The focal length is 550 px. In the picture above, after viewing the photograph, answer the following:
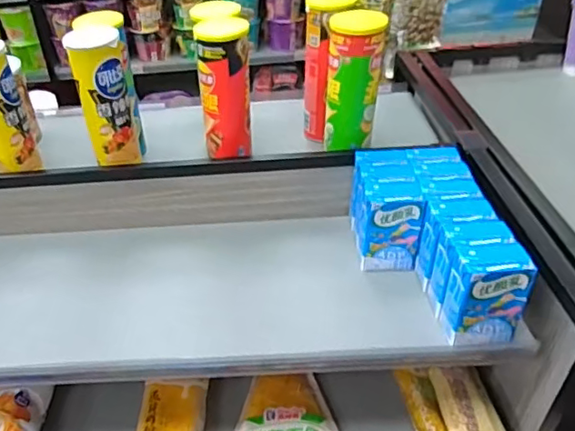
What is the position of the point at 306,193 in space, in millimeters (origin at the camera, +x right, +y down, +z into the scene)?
(23, -30, 784)

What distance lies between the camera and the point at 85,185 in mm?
779

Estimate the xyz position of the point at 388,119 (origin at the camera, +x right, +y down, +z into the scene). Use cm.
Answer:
(16.5, -16.0, 96.8)

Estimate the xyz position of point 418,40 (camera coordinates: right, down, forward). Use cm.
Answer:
(39.3, -53.7, 179.8)

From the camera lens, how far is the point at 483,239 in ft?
1.949

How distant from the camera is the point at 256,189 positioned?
30.84 inches

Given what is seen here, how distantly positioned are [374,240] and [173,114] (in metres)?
0.463

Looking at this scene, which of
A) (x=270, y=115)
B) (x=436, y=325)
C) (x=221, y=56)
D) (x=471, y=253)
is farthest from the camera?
(x=270, y=115)

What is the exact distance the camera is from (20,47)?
1.734 m

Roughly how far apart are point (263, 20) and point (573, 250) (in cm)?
152.8

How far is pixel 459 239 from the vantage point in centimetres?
59.4

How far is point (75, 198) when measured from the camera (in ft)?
2.566

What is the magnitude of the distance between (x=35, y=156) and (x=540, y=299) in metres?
0.680

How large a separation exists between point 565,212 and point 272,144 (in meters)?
0.481

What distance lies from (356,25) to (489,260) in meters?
0.326

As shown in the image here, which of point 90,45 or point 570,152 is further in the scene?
point 570,152

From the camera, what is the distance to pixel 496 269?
55.3 centimetres

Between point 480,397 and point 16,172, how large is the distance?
0.694 m

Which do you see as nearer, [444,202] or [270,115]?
[444,202]

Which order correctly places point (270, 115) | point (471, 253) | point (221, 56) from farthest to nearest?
point (270, 115) > point (221, 56) > point (471, 253)

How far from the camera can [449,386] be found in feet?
2.303

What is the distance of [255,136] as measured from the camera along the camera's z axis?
85.0cm

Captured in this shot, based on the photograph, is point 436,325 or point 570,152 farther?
point 570,152
